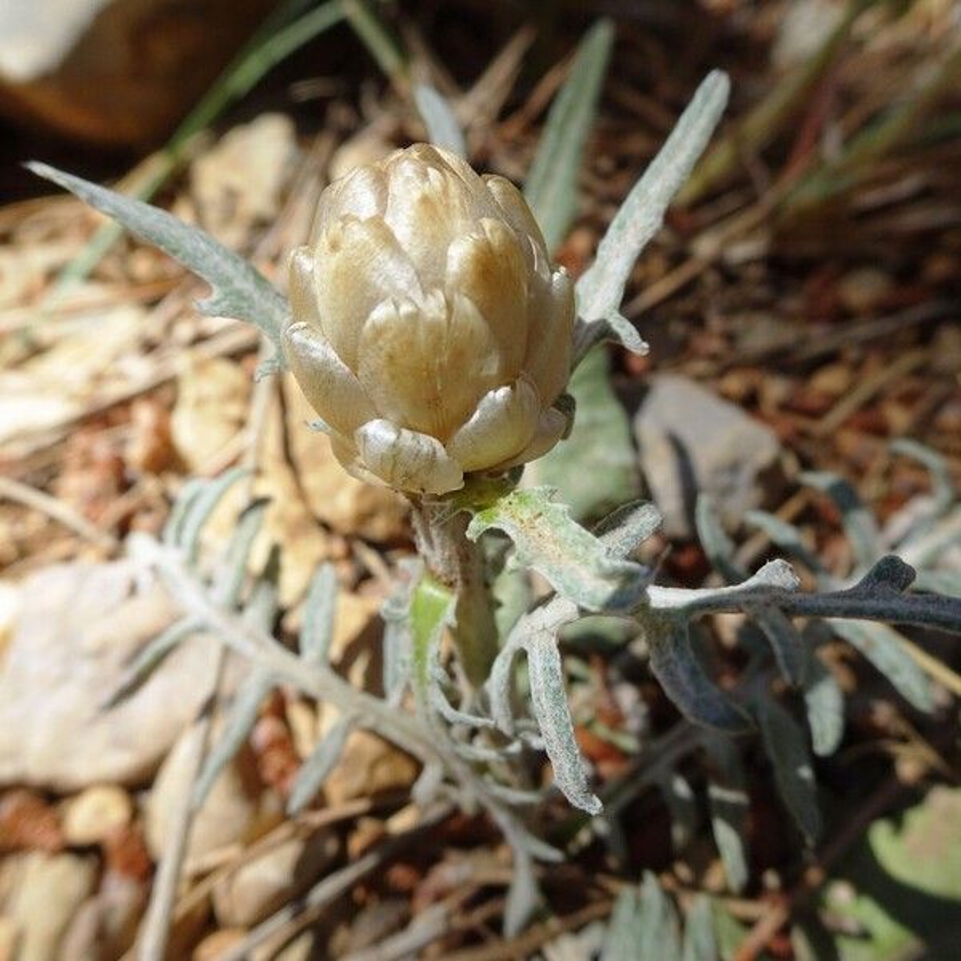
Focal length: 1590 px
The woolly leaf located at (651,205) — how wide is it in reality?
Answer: 0.5cm
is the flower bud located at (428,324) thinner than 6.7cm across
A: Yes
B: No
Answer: A
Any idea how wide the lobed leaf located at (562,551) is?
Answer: 0.7cm
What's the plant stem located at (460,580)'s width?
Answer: 0.5cm
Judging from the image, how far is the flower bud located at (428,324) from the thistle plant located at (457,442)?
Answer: 1.5cm
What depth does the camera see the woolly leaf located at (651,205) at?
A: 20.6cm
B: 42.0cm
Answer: A
